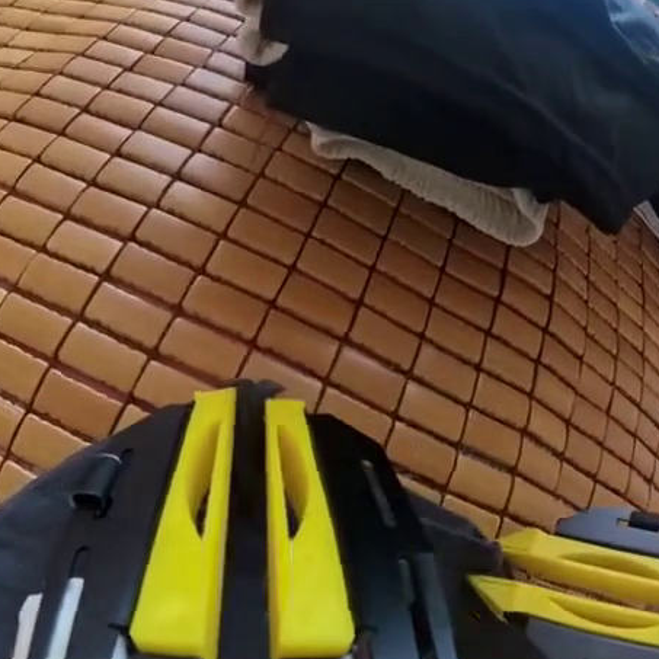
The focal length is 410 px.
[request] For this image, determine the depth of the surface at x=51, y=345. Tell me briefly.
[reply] Looks like 7.6 in.
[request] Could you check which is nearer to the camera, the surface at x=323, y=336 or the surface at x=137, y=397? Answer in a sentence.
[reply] The surface at x=137, y=397 is closer to the camera.
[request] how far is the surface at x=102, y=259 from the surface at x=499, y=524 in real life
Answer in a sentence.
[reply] My estimate is 12.0 in.
